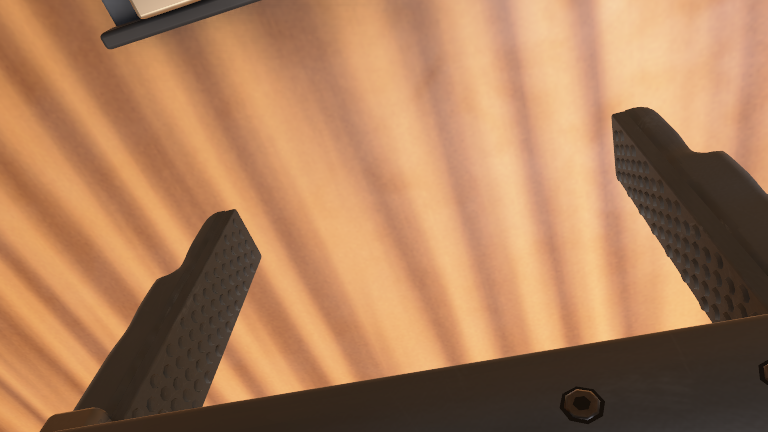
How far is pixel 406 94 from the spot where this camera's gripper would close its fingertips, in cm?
10.4

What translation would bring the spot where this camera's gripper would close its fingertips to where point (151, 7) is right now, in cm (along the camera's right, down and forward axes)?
(-9.8, -7.2, 4.1)

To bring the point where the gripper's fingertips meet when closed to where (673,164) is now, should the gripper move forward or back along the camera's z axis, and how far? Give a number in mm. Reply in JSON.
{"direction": "back", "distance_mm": 44}

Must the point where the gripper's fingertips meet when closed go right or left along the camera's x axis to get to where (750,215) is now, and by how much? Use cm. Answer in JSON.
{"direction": "right", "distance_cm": 5.5}

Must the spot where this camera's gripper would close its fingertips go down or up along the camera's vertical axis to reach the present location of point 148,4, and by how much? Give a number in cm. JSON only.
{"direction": "up", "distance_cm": 7.2}

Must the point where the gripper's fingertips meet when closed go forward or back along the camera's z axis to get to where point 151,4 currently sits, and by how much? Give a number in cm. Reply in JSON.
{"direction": "forward", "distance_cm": 4.0}

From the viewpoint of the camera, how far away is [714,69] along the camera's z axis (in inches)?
9.14

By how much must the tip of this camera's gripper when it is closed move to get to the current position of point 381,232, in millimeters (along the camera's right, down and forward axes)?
(-11, 16, 138)

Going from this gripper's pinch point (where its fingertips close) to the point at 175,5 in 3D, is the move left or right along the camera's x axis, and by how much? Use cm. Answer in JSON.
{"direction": "left", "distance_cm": 8.8}

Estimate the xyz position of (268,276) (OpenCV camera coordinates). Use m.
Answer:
(-0.070, 0.037, 0.314)

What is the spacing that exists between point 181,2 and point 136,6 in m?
0.02

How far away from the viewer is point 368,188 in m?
0.28

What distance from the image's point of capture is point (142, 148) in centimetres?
26.8

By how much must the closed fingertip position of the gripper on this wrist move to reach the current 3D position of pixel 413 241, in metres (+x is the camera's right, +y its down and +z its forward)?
(0.007, 0.022, 0.140)

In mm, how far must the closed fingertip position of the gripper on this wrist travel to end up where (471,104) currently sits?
108

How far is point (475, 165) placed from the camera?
0.27 meters

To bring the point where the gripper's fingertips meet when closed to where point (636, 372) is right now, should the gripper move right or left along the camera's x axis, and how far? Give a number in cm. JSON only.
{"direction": "right", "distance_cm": 1.9}

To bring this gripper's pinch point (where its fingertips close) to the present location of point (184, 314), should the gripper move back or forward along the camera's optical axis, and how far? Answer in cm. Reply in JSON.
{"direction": "back", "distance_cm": 3.0}
